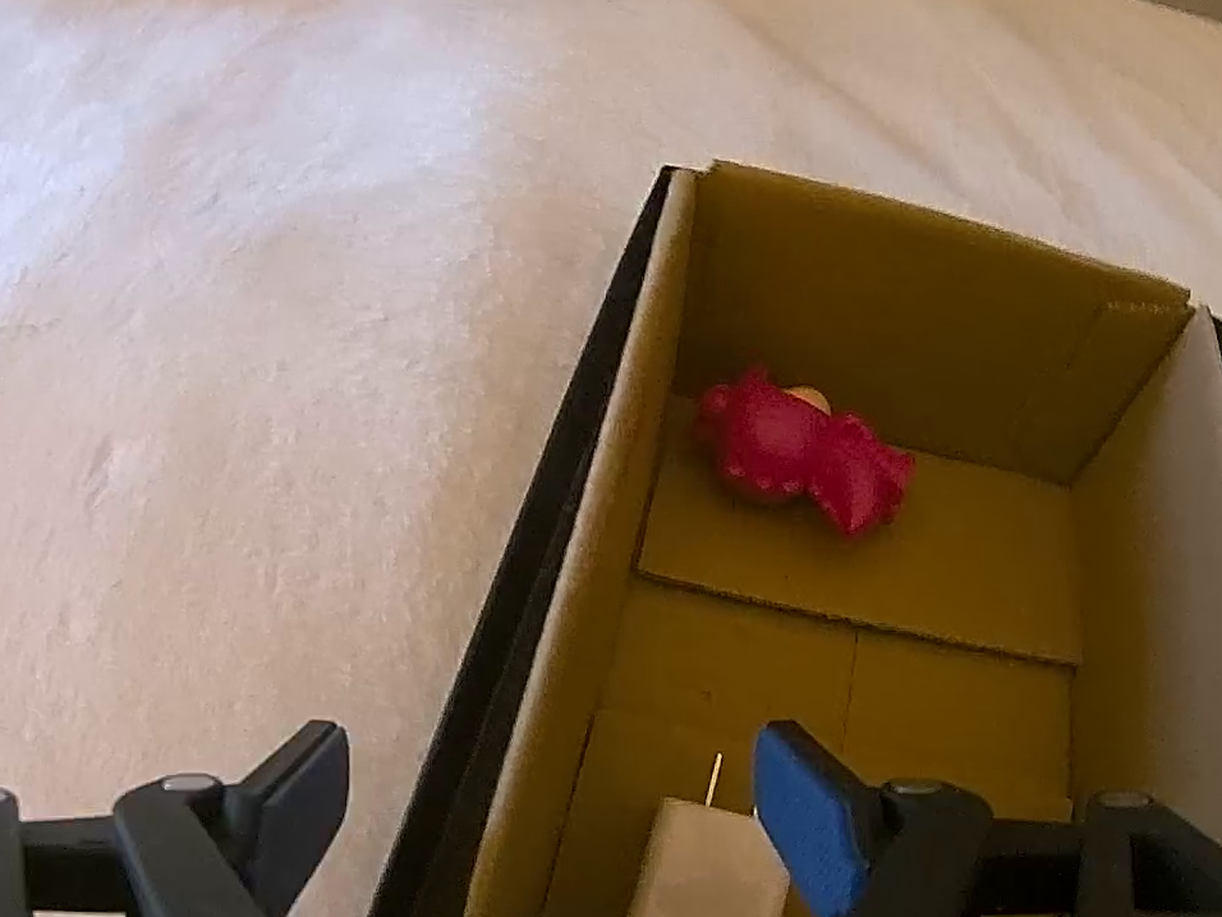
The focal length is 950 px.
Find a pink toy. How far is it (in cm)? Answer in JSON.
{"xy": [773, 441], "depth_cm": 26.7}
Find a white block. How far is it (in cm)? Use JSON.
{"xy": [710, 892], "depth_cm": 21.2}
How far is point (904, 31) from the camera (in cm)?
49.5
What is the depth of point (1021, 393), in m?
0.270
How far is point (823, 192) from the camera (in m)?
0.242
